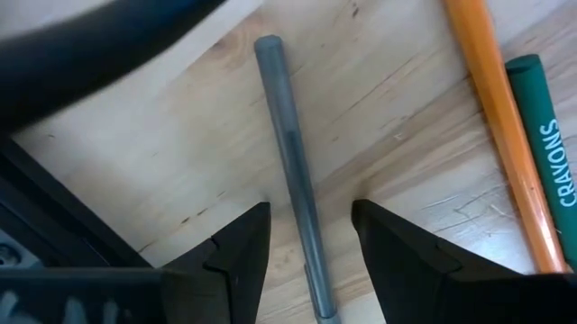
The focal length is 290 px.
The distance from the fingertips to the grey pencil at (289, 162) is 1 in.
